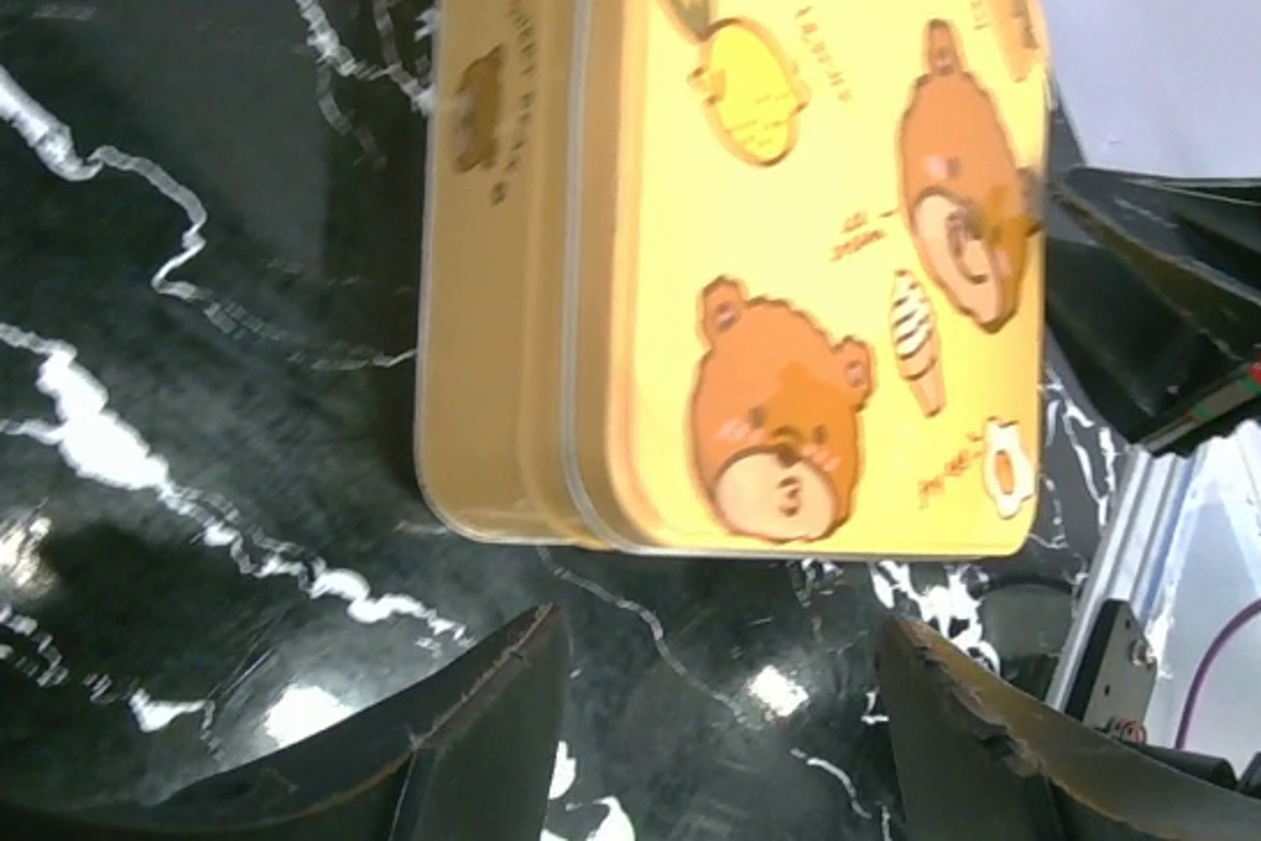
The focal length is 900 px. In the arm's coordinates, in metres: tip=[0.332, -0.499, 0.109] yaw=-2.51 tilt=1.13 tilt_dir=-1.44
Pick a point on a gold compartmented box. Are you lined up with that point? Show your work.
Gold compartmented box: at (735, 283)
Where the gripper would land, going straight down: (453, 610)
Gap right in the image ≈ 0.022 m
Gap up in the image ≈ 0.068 m
Image right, in the arm's axes = (cos(yaw), sin(yaw)) = (cos(-2.51), sin(-2.51)) = (-0.807, -0.590)
Image up, in the arm's axes = (-sin(yaw), cos(yaw)) = (0.590, -0.807)
Move = gap right × image right + gap up × image up = 0.022 × (-0.807, -0.590) + 0.068 × (0.590, -0.807) = (0.022, -0.068) m
New position = tip + move = (0.332, -0.499) + (0.022, -0.068) = (0.354, -0.567) m
Distance to move = √(0.022² + (-0.068)²) = 0.071 m
Lined up (within 0.02 m)? 0.071 ≥ 0.02, so no
